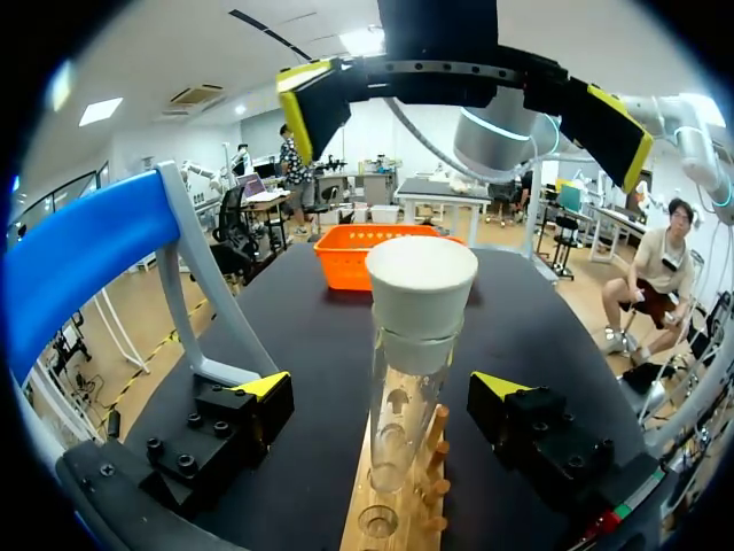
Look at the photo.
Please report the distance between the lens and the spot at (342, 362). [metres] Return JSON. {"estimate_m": 0.308}
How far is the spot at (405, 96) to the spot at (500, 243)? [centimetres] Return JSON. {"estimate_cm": 322.7}
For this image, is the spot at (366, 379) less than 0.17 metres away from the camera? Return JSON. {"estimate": false}
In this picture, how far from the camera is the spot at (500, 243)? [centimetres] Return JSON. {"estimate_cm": 288.2}
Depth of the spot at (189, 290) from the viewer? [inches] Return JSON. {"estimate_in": 78.9}
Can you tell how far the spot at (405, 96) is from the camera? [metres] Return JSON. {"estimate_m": 0.109}
